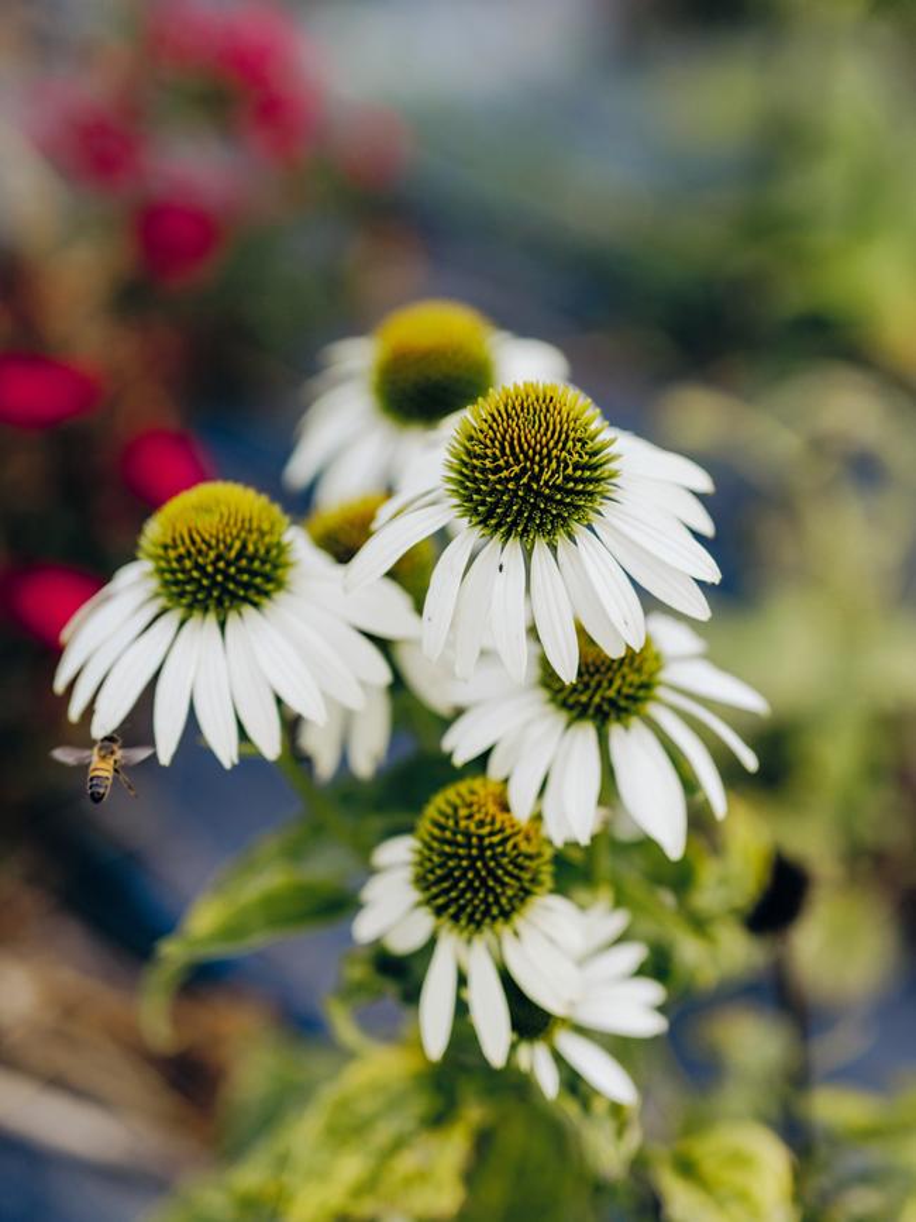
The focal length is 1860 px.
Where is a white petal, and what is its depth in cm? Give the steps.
Pixel: (214, 695)
Edges: (207, 612), (224, 767)
Apparent size = sqrt((224 - 207)^2 + (767 - 612)^2) = 156 px
Physical size ≈ 3.1 cm
Distance from the camera = focal length * physical size / apparent size = 1860 * 3.1 / 156 = 37.0 cm
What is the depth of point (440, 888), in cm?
37.0
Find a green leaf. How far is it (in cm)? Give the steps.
Pixel: (248, 914)
Edges: (141, 998), (336, 852)
Apparent size = sqrt((336 - 141)^2 + (998 - 852)^2) = 244 px
Physical size ≈ 5.5 cm
Distance from the camera = focal length * physical size / apparent size = 1860 * 5.5 / 244 = 41.9 cm
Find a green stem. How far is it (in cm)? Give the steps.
Pixel: (309, 791)
Edges: (283, 736), (340, 837)
Apparent size = sqrt((340 - 283)^2 + (837 - 736)^2) = 116 px
Physical size ≈ 2.5 cm
Distance from the camera = focal length * physical size / apparent size = 1860 * 2.5 / 116 = 40.1 cm
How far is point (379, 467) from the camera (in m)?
0.475
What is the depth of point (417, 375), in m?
0.477
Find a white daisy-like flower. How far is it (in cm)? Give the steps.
Pixel: (544, 529)
Edges: (367, 543), (710, 523)
Apparent size = sqrt((710 - 367)^2 + (543 - 523)^2) = 344 px
Physical size ≈ 6.7 cm
Distance from the camera = focal length * physical size / apparent size = 1860 * 6.7 / 344 = 36.2 cm
